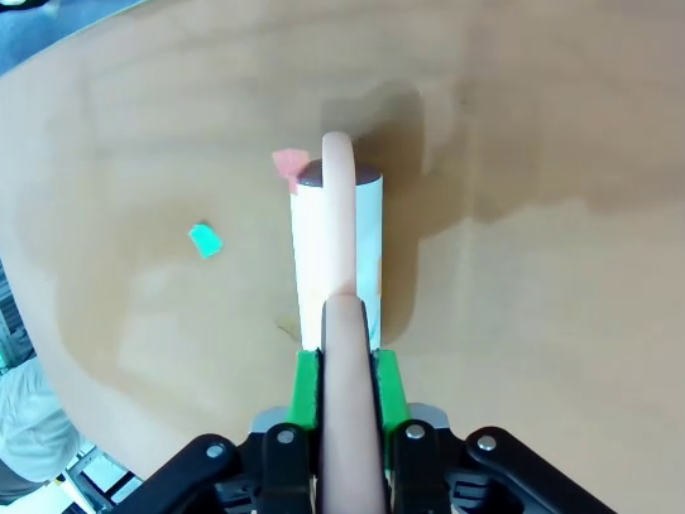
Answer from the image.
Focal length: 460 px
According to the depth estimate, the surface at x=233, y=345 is 32.4 centimeters from the camera.
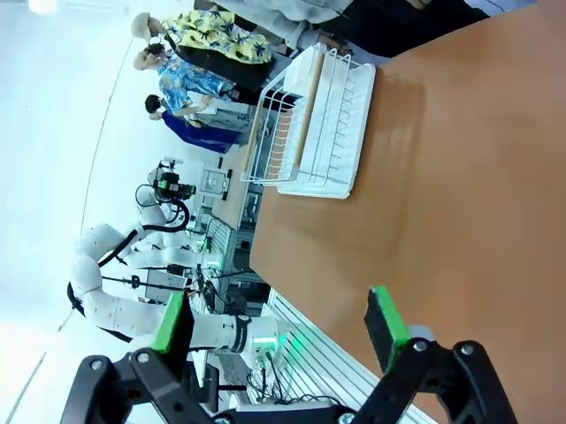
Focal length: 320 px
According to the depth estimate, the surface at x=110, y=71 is 435.5 centimeters from the camera.
